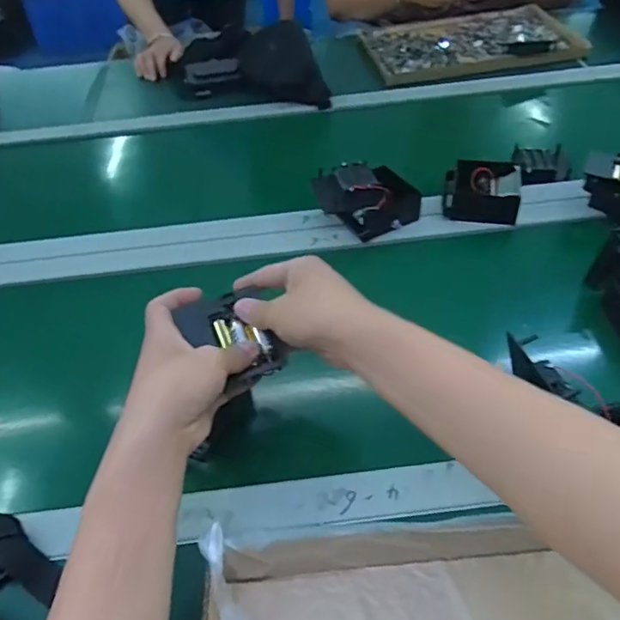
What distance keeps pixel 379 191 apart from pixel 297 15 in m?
1.25

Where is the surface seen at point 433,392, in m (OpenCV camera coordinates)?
(0.083, 0.056, 0.372)

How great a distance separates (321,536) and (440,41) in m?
1.06

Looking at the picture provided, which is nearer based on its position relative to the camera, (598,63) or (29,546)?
(29,546)

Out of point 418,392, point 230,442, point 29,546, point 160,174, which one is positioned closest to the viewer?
point 418,392

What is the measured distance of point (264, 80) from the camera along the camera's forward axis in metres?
1.01

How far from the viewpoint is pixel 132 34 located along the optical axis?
5.613ft

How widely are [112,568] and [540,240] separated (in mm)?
607

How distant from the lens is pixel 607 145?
1.06m

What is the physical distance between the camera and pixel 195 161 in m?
1.69

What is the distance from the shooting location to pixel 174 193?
176.9cm

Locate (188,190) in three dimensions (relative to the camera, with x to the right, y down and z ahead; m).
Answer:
(-0.386, -0.380, 1.754)

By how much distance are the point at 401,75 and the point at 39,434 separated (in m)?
1.47

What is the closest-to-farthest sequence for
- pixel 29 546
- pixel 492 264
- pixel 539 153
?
pixel 29 546 < pixel 492 264 < pixel 539 153

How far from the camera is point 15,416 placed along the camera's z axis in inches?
64.02

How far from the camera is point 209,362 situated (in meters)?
0.40

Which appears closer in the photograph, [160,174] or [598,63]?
[598,63]

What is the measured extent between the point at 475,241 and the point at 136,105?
0.80 meters

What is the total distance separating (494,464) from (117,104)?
1.06m

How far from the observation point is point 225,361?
1.345 ft

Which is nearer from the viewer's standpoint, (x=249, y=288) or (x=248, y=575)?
(x=248, y=575)

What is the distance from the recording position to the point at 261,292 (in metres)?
0.49

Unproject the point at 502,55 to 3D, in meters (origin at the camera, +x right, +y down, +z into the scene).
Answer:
(0.371, -0.490, 1.063)
